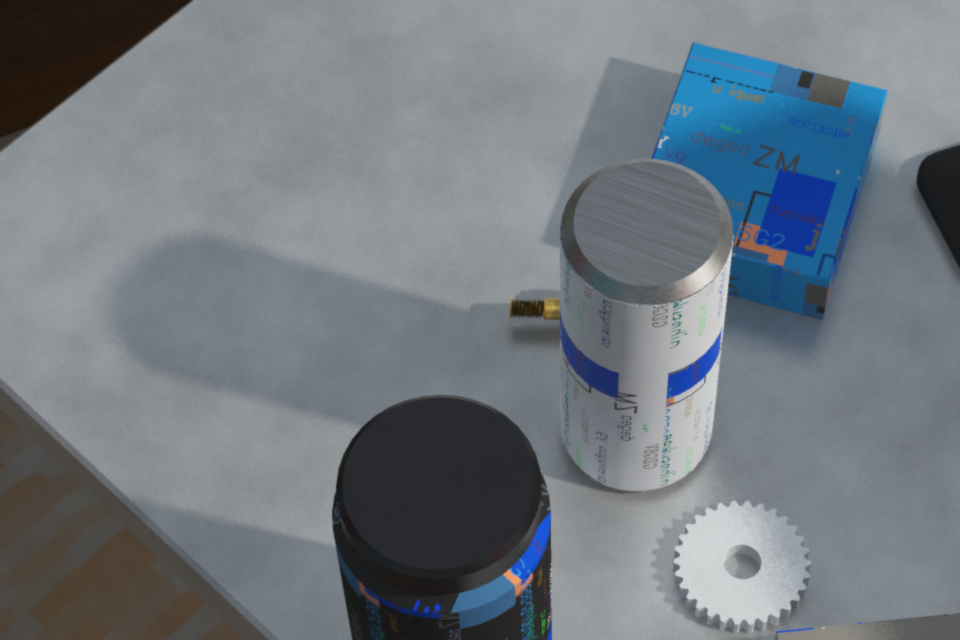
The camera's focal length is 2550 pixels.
distance camera point <509, 162>
38in
I want to know how far the box located at <776, 167> is from the camera.
36in
Range to the gear located at <731, 592>?
34in
